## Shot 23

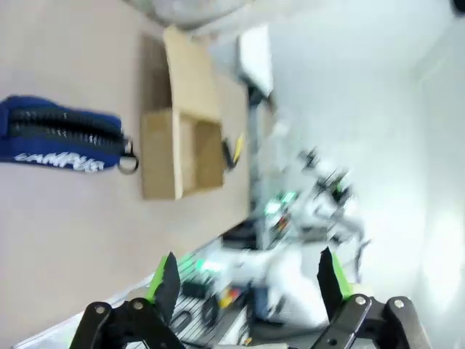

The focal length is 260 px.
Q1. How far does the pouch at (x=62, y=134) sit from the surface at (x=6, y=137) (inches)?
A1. ~2.8 inches

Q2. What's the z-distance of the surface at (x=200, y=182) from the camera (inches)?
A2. Somewhere near 30.4 inches.

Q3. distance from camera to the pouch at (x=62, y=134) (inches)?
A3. 10.5 inches from the camera.

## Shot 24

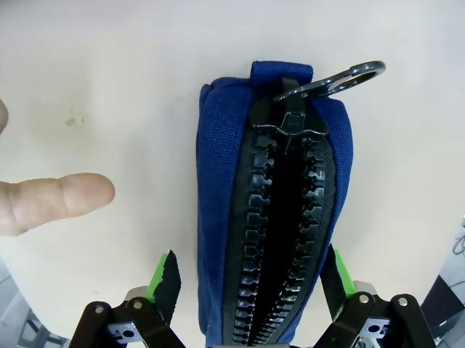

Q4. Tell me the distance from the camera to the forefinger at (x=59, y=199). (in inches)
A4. 3.7 inches or so.

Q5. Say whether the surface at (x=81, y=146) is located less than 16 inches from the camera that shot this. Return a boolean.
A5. true

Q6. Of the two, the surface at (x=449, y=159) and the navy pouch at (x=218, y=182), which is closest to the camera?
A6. the navy pouch at (x=218, y=182)

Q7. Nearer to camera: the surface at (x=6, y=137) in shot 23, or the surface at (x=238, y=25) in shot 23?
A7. The surface at (x=6, y=137) in shot 23, it seems.

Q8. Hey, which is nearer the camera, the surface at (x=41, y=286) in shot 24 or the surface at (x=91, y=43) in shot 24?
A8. Pretty sure it's the surface at (x=91, y=43) in shot 24.

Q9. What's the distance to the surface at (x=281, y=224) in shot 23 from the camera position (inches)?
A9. Close to 92.0 inches.

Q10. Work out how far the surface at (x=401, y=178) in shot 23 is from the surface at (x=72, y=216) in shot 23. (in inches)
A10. About 141.3 inches, straight-line.

